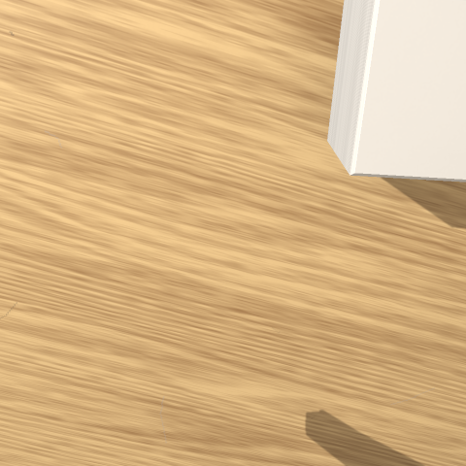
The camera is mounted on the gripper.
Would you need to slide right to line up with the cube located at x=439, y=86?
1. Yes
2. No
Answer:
1.
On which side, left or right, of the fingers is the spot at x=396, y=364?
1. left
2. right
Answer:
2.
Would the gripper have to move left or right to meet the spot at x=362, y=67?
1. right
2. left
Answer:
1.
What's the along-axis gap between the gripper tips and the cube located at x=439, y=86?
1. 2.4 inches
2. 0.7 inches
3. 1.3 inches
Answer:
3.
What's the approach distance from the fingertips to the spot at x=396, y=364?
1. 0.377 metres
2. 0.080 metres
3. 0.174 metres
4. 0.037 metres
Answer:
2.
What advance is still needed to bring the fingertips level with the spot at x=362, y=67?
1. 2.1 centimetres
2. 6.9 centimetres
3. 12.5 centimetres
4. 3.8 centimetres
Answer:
4.
